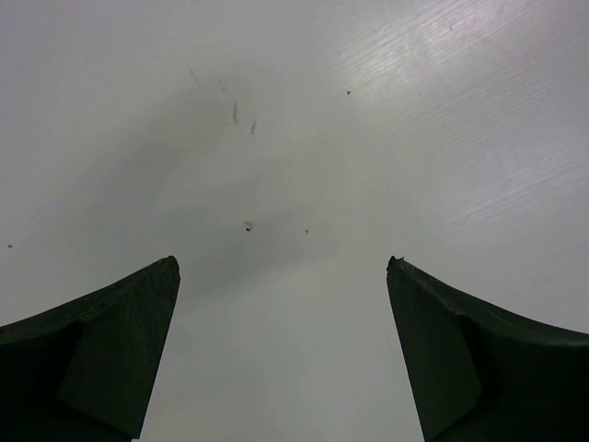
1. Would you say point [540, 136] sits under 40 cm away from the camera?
yes
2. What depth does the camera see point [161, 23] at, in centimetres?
25.2 cm
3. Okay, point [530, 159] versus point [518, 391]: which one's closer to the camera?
point [518, 391]
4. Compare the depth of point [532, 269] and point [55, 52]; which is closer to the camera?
point [55, 52]
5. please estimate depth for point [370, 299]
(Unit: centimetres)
32.3 cm
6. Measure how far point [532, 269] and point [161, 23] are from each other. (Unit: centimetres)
35.3 cm
